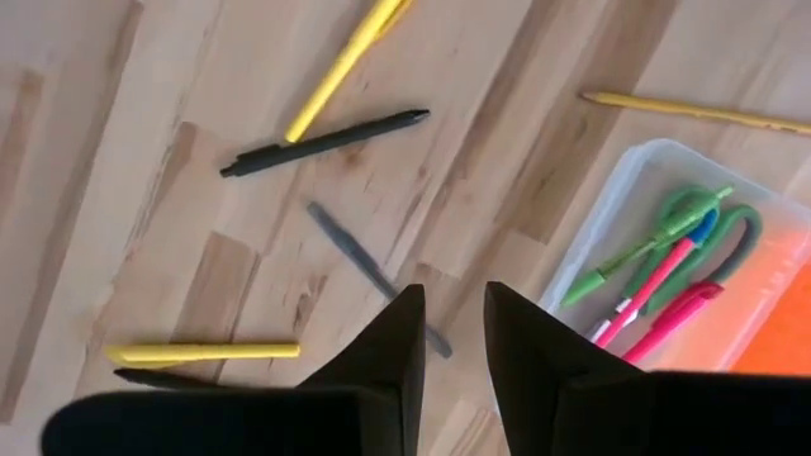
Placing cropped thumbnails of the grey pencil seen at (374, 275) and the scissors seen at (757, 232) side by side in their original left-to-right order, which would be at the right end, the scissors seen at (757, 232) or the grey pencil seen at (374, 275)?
the scissors

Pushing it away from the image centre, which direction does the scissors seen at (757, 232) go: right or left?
right

